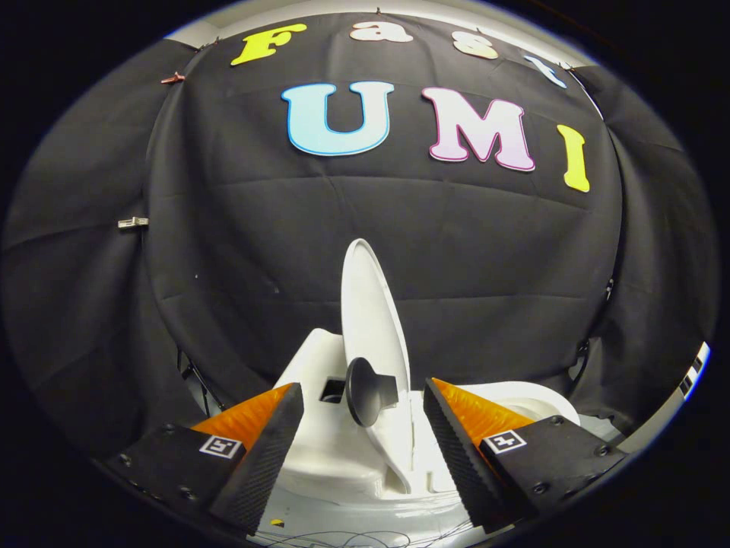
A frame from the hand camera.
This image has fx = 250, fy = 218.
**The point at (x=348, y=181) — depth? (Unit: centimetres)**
62.7 cm

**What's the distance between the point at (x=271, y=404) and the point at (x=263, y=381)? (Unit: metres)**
0.883 m

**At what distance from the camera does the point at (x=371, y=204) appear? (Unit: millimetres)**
645 mm

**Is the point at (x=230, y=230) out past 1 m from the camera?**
no

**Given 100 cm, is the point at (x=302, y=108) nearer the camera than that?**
yes

